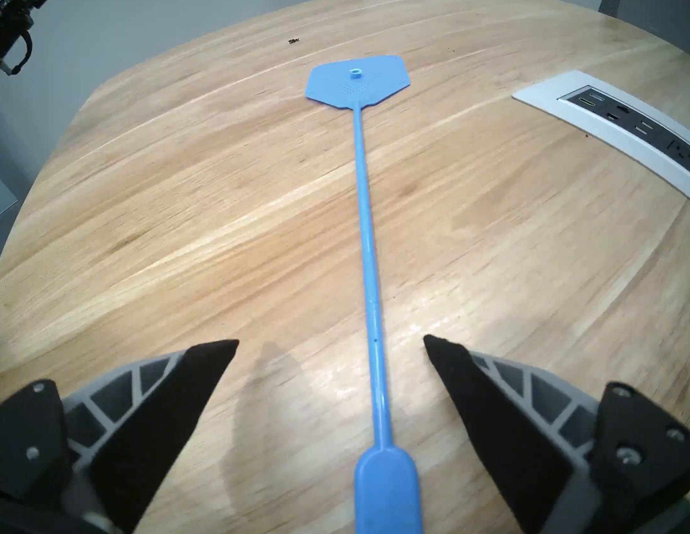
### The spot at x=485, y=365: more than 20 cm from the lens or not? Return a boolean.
False

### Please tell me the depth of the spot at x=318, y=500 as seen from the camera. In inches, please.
Its depth is about 3.9 in.

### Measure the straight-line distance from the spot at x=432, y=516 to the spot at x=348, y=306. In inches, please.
Estimated: 3.5 in.

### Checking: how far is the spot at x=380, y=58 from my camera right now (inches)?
13.3 in, roughly.

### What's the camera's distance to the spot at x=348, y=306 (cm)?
Depth: 14.6 cm.

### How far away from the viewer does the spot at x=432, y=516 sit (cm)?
Approximately 9.2 cm.

